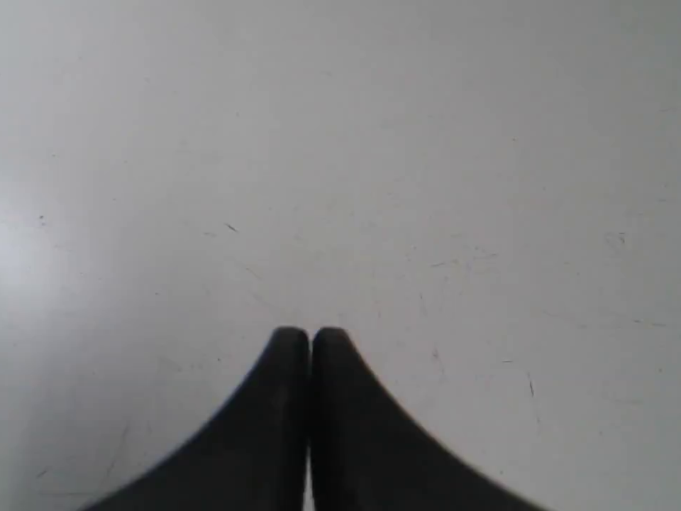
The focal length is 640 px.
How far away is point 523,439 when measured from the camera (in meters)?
0.34

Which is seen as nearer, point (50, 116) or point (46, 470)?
point (46, 470)

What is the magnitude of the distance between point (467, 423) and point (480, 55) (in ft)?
0.86

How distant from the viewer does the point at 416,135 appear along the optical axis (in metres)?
0.43

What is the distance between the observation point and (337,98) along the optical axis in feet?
1.46

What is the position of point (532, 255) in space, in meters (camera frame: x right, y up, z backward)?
(0.112, 0.001, -0.386)

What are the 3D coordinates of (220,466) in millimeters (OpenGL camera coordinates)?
(-13, -23, -70)

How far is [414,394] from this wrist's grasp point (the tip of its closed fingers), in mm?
234

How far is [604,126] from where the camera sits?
43.2cm

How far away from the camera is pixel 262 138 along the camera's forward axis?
1.404ft

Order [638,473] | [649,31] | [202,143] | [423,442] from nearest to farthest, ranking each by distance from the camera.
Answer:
[423,442] < [638,473] < [202,143] < [649,31]

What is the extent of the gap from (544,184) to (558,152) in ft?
0.09

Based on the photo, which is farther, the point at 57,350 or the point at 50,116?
the point at 50,116

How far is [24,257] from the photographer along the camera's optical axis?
15.17 inches

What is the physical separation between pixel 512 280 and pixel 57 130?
31.3cm

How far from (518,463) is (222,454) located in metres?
0.29

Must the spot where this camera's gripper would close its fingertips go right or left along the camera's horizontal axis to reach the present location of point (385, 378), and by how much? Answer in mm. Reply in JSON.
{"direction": "right", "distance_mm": 30}

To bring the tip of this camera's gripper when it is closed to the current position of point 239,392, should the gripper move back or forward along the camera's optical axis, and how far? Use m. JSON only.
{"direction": "back", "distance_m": 0.032}

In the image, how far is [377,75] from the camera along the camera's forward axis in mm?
454

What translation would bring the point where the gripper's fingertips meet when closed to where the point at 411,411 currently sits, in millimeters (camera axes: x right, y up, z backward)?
(42, -58, -220)

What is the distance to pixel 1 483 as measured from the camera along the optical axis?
0.33 metres

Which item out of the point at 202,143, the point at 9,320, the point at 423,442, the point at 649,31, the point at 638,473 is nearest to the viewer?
the point at 423,442

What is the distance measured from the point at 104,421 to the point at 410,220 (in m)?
0.21

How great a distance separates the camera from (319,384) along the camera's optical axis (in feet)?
0.32

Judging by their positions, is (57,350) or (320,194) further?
(320,194)

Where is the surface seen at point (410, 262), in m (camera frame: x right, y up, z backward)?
(0.041, -0.004, -0.383)

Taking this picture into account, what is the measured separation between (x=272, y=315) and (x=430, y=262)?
0.10m
